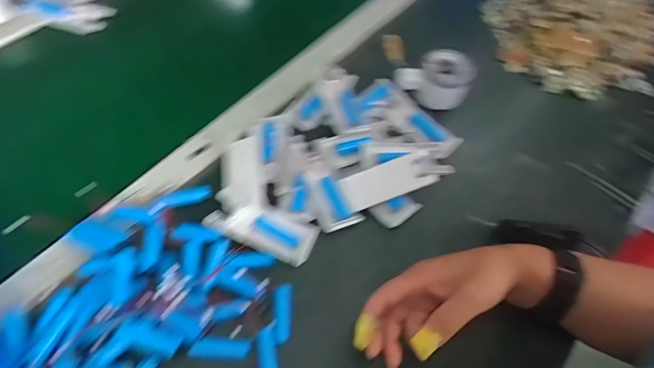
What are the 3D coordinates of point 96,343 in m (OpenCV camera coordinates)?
(-0.198, 0.137, 0.328)

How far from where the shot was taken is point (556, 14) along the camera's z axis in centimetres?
54.8

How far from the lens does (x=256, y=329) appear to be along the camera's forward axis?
1.154ft

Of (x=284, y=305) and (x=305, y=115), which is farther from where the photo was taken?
(x=305, y=115)

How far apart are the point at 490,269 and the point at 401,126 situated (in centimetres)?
21.9

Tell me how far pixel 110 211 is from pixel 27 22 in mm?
332

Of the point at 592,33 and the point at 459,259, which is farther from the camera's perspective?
the point at 592,33

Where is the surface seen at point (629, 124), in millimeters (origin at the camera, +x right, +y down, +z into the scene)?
(400, -79, 505)

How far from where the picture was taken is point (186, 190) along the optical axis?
1.344 feet

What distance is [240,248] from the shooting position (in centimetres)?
38.7

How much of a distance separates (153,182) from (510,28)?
21.59 inches

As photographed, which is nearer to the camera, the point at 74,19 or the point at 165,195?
the point at 165,195

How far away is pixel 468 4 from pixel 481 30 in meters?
0.09

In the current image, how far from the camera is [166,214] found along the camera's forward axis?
0.40 metres

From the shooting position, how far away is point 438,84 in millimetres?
465

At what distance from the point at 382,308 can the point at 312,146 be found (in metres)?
0.20

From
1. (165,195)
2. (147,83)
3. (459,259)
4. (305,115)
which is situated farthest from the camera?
(147,83)

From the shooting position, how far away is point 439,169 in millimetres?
439

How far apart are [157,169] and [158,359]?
0.653 ft

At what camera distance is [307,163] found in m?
0.43

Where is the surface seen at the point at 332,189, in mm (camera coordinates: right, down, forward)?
(6, 6, 415)

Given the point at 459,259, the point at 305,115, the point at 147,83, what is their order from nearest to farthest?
the point at 459,259
the point at 305,115
the point at 147,83

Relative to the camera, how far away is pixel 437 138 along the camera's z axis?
18.34 inches
